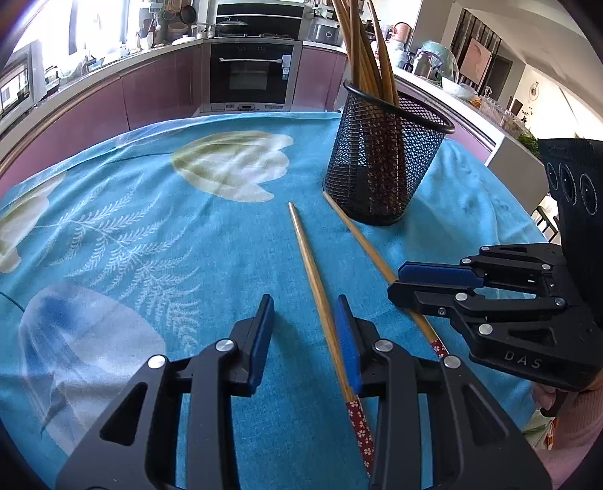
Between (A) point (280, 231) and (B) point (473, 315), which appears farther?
(A) point (280, 231)

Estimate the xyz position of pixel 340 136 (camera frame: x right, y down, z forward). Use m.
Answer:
(0.028, -0.082, 0.164)

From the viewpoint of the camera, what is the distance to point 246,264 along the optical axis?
14.4 cm

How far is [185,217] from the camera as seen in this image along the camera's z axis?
15.8 centimetres

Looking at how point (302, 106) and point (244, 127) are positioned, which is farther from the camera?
point (302, 106)

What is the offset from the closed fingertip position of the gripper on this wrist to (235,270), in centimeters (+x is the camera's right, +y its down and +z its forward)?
(-4.2, -1.8, 1.0)

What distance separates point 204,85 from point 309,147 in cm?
222.9

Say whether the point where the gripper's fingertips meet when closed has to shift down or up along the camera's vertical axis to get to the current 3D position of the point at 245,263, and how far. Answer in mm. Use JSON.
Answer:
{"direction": "up", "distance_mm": 22}

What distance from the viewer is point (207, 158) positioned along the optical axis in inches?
8.14

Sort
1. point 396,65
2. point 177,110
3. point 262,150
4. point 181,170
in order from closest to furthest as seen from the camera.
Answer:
point 181,170
point 262,150
point 396,65
point 177,110

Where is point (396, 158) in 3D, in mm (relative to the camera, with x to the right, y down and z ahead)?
(63, -58, 142)

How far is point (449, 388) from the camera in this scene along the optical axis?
5.1 cm

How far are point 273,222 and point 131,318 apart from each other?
0.392ft

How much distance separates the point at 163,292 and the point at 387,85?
0.227m

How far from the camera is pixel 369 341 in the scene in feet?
0.266

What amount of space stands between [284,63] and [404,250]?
2250mm

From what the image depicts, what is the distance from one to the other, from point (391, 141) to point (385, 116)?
18mm

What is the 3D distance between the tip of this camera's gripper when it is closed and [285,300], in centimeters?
1.1

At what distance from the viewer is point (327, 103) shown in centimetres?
203.1

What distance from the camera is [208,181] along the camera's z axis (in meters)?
0.187

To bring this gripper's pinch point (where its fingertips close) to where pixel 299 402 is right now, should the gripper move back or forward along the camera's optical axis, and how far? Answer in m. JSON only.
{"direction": "back", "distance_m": 0.033}

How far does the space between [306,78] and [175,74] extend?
124.7 cm

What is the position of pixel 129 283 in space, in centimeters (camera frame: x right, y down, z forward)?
(-11.3, 2.6, 11.7)

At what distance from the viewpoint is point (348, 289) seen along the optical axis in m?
0.145

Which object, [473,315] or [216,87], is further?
[216,87]

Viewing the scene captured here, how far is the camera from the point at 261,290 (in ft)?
0.443

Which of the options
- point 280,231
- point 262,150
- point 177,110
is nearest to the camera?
point 280,231
